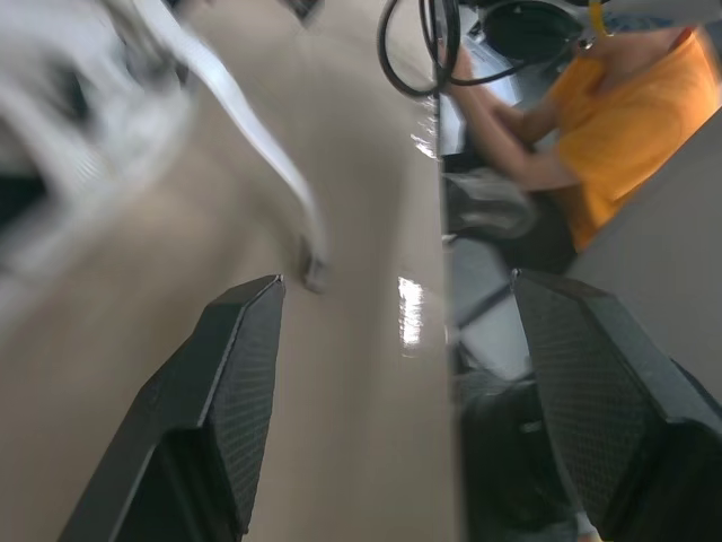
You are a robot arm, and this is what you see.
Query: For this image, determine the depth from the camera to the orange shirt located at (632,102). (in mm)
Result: ~826 mm
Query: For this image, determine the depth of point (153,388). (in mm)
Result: ~63 mm
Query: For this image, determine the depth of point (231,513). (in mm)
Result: ~66 mm
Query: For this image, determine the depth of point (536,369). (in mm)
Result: ~93 mm
